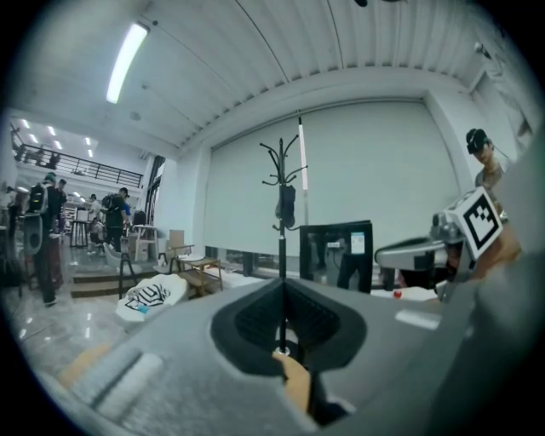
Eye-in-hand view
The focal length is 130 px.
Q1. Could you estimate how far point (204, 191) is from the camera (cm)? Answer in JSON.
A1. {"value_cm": 214.2}

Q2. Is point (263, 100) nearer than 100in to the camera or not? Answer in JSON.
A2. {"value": true}

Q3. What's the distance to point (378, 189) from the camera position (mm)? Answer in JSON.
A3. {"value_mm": 1095}

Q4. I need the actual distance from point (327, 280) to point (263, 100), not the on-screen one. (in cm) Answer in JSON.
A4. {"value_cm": 223.5}

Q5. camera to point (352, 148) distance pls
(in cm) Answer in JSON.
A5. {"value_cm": 122.7}

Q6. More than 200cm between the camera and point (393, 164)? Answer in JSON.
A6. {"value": false}

